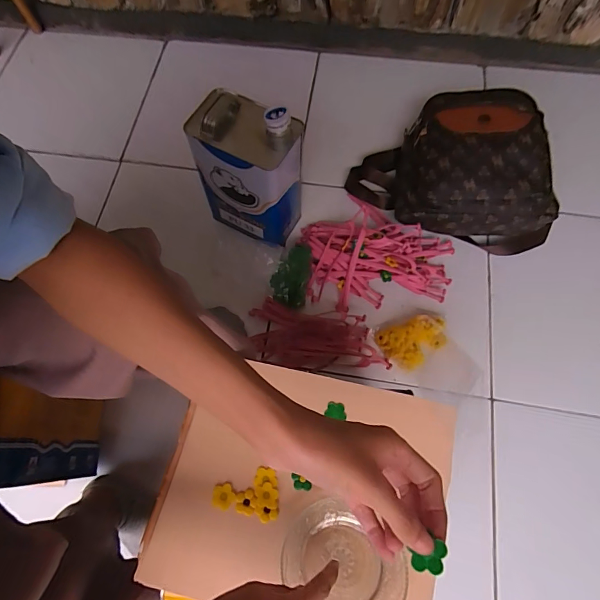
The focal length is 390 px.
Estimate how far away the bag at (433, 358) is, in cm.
67.6
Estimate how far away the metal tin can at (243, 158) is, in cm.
68.7
